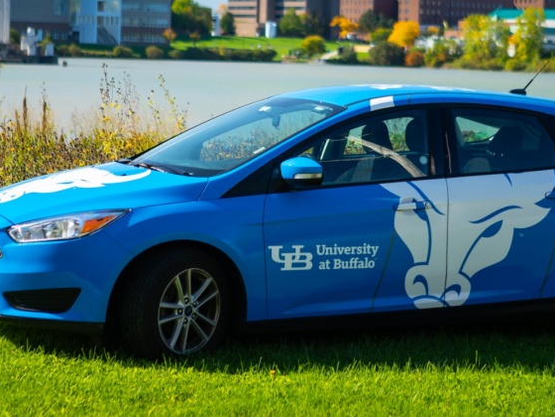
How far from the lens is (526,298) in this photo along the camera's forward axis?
645 centimetres

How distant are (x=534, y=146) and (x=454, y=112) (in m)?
0.53

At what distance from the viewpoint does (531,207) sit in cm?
633

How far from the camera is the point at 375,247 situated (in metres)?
6.02

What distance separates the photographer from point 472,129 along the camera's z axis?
657 cm

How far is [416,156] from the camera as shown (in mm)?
6273

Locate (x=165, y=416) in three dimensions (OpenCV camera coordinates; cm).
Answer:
(-50, 92, 494)

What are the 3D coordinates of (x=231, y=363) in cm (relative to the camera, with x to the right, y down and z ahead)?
(-24, 81, 583)

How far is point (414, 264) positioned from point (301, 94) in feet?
4.60

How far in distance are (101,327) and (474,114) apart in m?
2.51

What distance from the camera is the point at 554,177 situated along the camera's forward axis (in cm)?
644

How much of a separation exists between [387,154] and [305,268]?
838 mm

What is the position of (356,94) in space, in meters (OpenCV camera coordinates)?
(0.46, -0.67, 6.57)

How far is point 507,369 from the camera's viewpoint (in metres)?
5.97

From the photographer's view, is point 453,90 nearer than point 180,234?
No

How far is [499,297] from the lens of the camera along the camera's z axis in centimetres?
637

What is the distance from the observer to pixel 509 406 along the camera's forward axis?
17.5 ft

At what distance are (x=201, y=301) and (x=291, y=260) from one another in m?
0.52

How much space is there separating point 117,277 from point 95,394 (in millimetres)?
649

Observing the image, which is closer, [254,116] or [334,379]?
[334,379]
